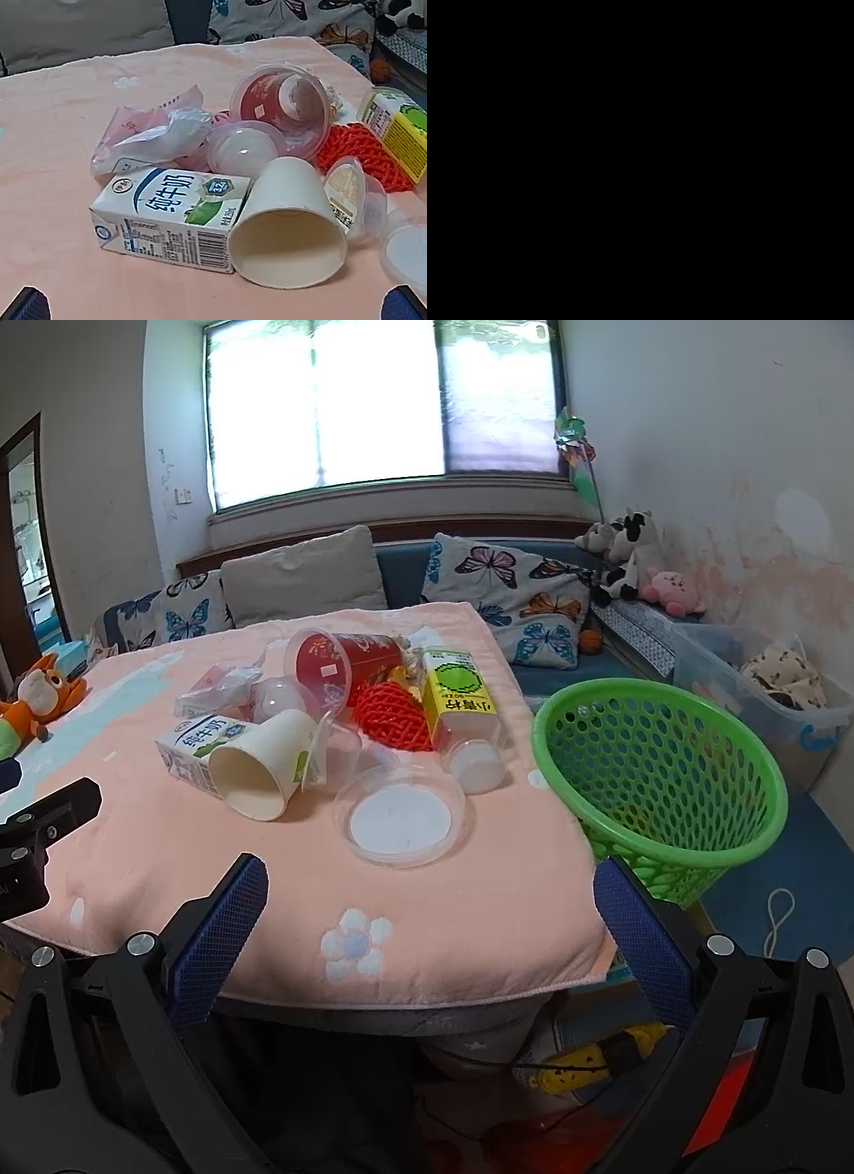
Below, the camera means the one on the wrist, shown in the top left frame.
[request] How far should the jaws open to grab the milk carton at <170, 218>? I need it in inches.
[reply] 2.8 in
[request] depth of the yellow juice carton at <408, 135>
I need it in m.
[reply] 0.338 m
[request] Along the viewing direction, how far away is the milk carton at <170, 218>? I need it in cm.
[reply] 27.3 cm
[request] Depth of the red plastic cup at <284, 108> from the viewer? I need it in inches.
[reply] 14.8 in
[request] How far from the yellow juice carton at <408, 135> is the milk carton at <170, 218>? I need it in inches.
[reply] 8.8 in
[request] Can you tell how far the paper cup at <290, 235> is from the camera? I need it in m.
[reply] 0.263 m
